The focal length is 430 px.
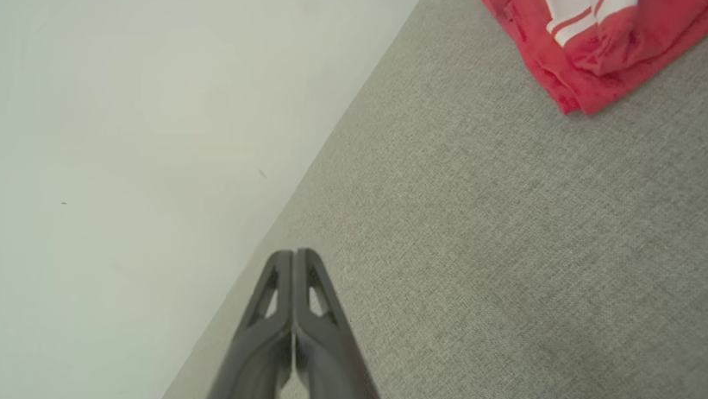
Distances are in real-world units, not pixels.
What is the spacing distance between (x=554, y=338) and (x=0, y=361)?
94.4 centimetres

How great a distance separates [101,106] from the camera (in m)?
0.54

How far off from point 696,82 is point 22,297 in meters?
0.87

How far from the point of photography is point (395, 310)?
9.66 inches

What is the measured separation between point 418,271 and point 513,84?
0.12 meters

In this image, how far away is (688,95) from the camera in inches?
6.77

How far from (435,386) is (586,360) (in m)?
0.07

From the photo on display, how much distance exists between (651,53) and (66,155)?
25.74 inches

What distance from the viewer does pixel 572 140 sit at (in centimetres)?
20.4

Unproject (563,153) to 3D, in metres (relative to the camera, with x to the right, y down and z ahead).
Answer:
(0.095, -0.021, 0.205)

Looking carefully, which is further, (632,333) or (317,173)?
(317,173)

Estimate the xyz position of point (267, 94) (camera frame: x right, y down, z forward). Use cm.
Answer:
(-12.1, -14.7, 58.6)

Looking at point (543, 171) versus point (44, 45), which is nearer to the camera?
point (543, 171)

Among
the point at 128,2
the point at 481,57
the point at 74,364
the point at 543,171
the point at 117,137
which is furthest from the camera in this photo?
the point at 74,364

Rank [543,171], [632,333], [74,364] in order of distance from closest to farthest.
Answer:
[632,333]
[543,171]
[74,364]

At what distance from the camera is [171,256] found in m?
0.67

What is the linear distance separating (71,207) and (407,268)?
57.8 centimetres

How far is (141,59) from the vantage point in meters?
0.53

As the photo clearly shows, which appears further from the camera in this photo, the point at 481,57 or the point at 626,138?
the point at 481,57

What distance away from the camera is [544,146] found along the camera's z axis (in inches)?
8.46

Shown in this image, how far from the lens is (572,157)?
200 millimetres

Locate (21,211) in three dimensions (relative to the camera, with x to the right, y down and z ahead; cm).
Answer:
(-50.5, 1.7, 58.3)

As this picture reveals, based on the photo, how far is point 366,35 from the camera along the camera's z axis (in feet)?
1.90
